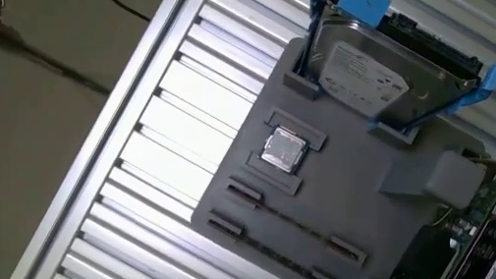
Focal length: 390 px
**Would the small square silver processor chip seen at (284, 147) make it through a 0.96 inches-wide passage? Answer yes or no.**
no

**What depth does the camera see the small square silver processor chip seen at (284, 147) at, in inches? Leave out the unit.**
14.0

